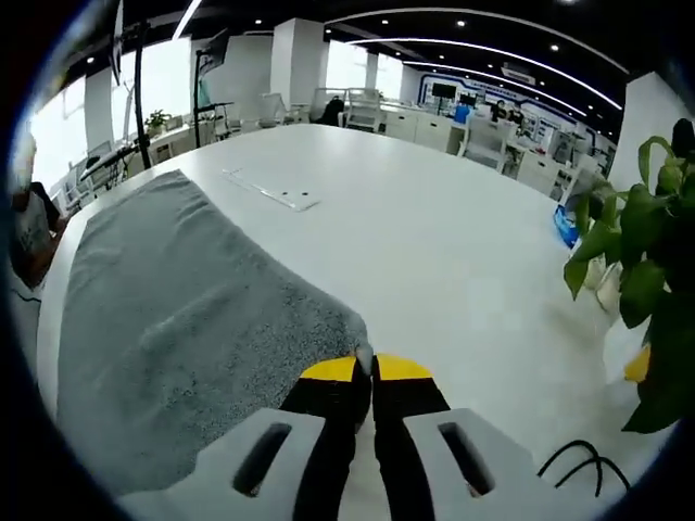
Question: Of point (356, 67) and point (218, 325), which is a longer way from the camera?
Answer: point (356, 67)

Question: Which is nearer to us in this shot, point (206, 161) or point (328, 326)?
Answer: point (328, 326)

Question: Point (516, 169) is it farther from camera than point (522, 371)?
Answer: Yes

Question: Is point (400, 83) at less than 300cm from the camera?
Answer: No

